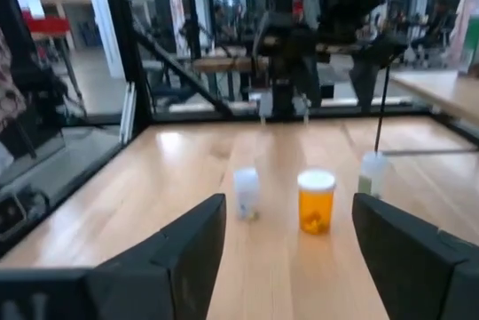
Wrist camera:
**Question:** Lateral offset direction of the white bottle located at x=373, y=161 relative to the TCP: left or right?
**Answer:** Hmm, right.

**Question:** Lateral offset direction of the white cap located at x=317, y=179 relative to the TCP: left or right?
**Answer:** Hmm, right.

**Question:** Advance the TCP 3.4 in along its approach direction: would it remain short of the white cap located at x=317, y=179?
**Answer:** yes

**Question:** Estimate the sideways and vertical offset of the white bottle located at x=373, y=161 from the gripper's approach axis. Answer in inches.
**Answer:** Move the gripper 5.2 in right and 3.2 in down.

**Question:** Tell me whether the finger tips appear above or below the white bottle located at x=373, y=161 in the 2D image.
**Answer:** In the 2D image, the finger tips are below the white bottle located at x=373, y=161.

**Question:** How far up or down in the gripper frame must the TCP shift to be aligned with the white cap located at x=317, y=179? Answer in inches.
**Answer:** The up/down offset of the white cap located at x=317, y=179 from the tool axis, in the gripper frame, is 3.2 in down.

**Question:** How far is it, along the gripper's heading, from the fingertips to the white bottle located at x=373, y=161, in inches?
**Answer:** Estimated 10.3 in.

